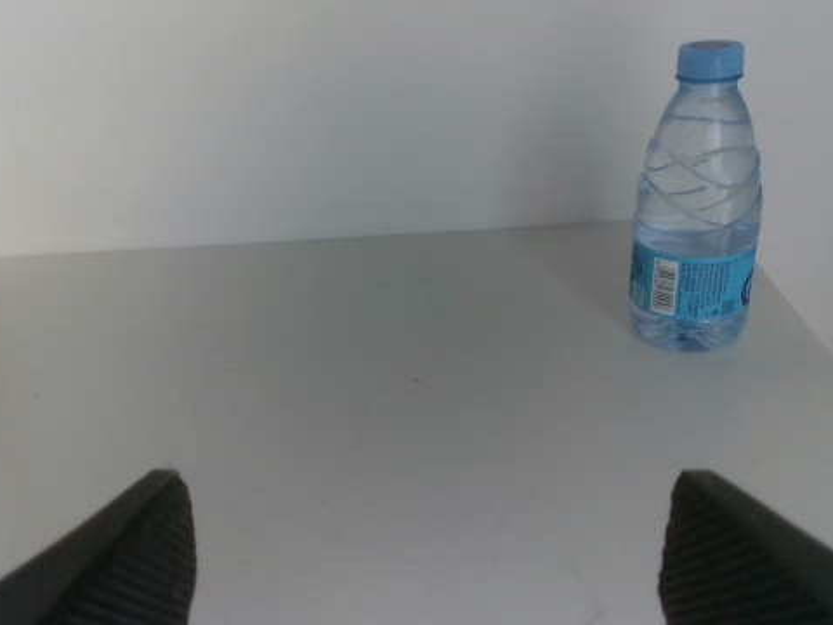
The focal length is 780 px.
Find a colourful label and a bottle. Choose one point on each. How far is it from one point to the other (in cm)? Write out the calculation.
Colourful label: at (689, 289), depth ≈ 41.8 cm
Bottle: at (696, 217), depth ≈ 40.6 cm
Gap in the image plane ≈ 3.6 cm
Depth gap = 41.8 - 40.6 = 1.2 cm
Total distance = √(gap in the image plane² + depth gap²) = √(3.6² + 1.2²) = 3.8 cm
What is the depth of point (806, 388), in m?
0.414
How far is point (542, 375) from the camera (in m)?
0.444
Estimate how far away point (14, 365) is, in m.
0.506
